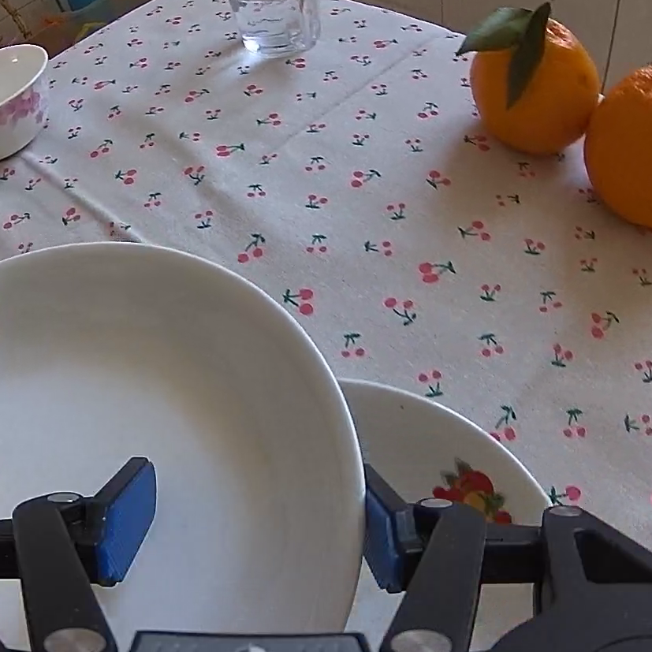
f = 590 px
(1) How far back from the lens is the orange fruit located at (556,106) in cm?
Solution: Roughly 26.5 centimeters.
